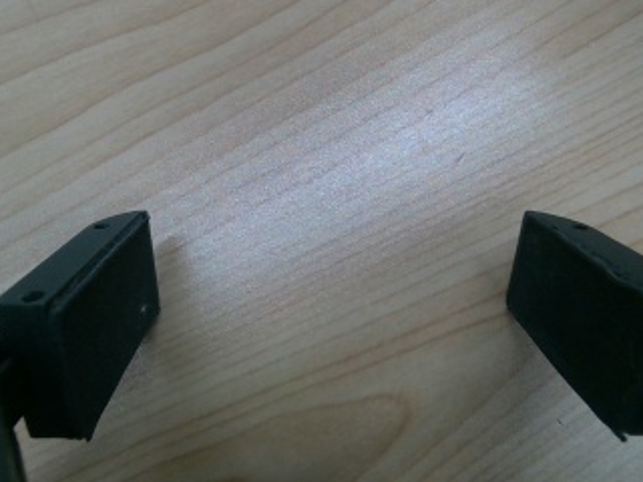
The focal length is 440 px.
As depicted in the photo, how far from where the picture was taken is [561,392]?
11.1 cm

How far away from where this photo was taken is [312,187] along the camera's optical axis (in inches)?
4.58

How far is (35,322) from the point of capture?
0.201 feet

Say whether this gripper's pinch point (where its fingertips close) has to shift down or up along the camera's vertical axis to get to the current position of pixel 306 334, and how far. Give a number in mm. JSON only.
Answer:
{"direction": "down", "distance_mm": 21}

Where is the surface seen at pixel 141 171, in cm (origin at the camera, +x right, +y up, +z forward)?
(-4.7, 1.8, 11.3)

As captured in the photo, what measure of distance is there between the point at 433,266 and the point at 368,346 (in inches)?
1.06

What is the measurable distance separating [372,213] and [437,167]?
0.022 metres

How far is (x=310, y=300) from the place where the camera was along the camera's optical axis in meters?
0.111

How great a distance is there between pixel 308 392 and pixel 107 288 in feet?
0.181

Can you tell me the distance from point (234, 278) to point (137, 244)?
1.19 inches

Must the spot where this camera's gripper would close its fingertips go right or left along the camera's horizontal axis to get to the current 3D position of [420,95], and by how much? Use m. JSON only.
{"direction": "right", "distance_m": 0.022}

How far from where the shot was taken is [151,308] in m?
0.100

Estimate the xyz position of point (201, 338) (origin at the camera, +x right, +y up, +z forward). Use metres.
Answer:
(-0.030, -0.024, 0.108)

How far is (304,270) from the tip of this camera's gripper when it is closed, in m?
0.012

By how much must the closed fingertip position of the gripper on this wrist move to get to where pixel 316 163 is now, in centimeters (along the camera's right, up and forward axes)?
(-0.7, 2.3, 0.6)

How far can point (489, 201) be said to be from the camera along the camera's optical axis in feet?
0.392

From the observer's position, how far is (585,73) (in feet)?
0.420

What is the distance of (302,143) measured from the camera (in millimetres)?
118

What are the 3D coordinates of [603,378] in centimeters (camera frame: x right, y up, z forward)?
(4.7, -2.3, 7.3)

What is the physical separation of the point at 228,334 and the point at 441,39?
102 mm

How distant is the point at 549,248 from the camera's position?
0.085m
